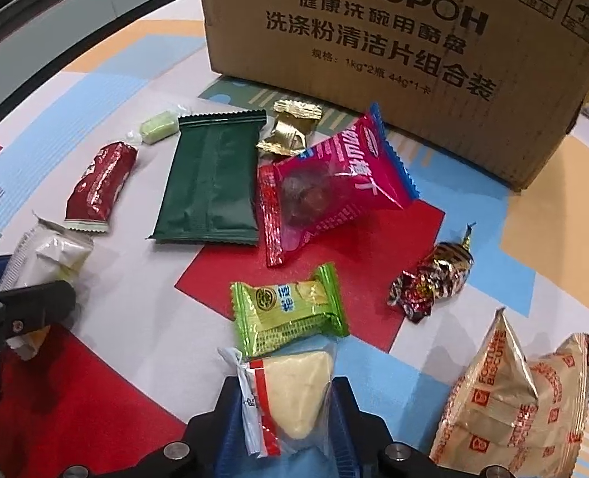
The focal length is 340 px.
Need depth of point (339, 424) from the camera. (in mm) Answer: 87
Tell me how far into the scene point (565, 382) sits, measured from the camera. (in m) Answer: 0.088
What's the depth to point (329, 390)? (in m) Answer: 0.113
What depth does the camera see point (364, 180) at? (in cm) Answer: 12.9
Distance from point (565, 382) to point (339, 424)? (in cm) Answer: 8.7
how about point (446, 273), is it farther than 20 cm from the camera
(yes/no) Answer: no
